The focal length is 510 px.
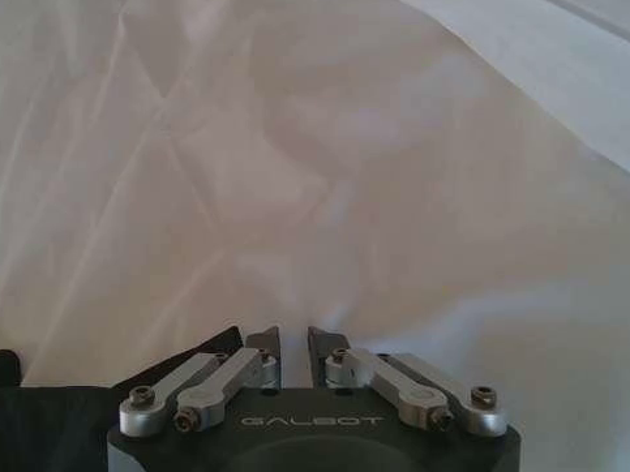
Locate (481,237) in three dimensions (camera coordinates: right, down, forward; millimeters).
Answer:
(63, 1, 202)

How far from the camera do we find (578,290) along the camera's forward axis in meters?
0.17

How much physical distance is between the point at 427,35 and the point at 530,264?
0.464 feet

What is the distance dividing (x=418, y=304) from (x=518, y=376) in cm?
4.4

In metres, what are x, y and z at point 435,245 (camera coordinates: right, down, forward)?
(0.048, 0.004, 0.210)

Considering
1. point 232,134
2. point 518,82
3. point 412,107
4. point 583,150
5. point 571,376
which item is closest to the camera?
point 571,376

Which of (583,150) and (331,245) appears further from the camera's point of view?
(331,245)

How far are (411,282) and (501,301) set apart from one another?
35 mm

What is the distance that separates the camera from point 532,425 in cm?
16.5

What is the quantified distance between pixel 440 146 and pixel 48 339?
0.26 meters

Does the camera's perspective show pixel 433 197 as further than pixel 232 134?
No

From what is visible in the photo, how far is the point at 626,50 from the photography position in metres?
0.17

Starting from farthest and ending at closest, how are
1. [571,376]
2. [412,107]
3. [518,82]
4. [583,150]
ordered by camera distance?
[412,107], [518,82], [583,150], [571,376]

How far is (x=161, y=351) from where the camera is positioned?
256mm

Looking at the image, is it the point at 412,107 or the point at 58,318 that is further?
the point at 58,318

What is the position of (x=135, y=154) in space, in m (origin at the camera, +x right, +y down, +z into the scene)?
(-0.125, -0.057, 0.345)

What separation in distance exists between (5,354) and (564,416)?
32.8cm

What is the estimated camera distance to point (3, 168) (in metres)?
0.42

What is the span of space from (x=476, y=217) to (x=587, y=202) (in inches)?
1.50

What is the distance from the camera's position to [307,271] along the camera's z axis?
23.3cm

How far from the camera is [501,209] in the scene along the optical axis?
0.667ft

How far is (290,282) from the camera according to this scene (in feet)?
0.77

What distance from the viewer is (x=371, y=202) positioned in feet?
0.77
